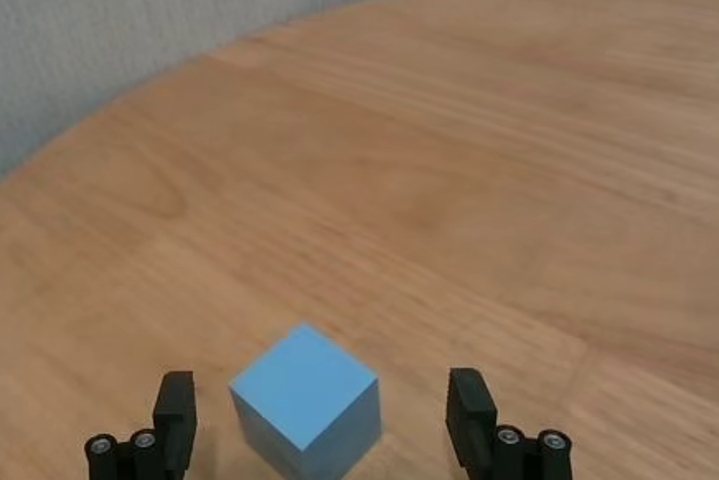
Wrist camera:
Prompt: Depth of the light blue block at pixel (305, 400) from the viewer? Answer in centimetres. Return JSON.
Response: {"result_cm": 17.3}

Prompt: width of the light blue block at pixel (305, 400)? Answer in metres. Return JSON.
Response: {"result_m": 0.041}

